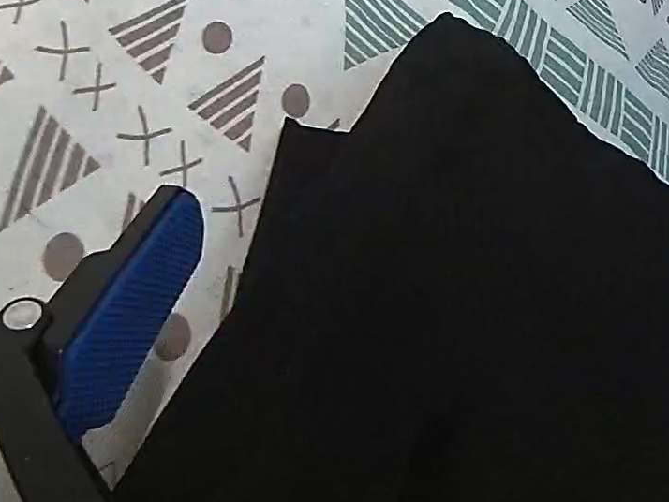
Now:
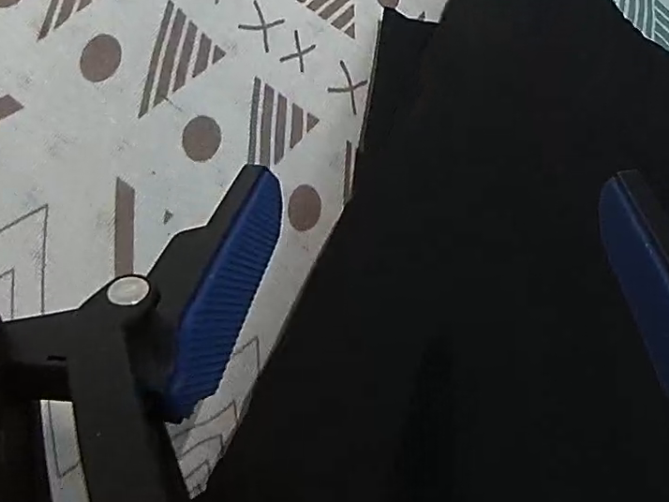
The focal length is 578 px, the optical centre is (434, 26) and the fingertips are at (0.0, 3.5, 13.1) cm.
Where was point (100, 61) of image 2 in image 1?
out of view
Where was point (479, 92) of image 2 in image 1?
[387, 214]
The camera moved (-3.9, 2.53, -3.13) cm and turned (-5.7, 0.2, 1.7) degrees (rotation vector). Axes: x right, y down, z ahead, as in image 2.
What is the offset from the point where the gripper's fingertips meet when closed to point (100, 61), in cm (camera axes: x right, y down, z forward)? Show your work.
Match in image 1: out of view, so can't triangulate
Depth by eye: about 17.5 cm
Right of the camera: about -11.5 cm
Down from the camera: about 1.2 cm
Offset = (right, down, depth) - fingertips = (-11.5, 1.2, 17.5) - (0.0, 3.5, 13.1) = (-11.5, -2.3, 4.4) cm
Between the fingers? no
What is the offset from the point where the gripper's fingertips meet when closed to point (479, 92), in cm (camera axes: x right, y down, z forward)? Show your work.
Match in image 1: (387, 214)
Lens distortion: small
Corrected for the turn = (387, 214) rotated by (5.7, -0.2, -1.7) degrees = (391, 154)
Disparity in x = 391 - 479 = -88 px
Pixels from centre = 391 - 434 = -43 px
Depth = (focal length * move right - pixels from centre * move ahead) / disparity = (578 * (-3.9) - (-43) * (-3.13)) / (-88) = (-2254.2 - 134.59) / (-88) = -2388.79 / (-88) = 27.1 cm
Right of the camera = (x - centre x) * depth / focal length = (479 - 434) * 27.1 / 578 = 2.1 cm
Down from the camera = (y - centre y) * depth / focal length = (92 - 26) * 27.1 / 578 = 3.1 cm
Offset = (right, down, depth) - fingertips = (2.1, 3.1, 27.1) - (0.0, 3.5, 13.1) = (2.1, -0.4, 14.0) cm
Between the fingers? no
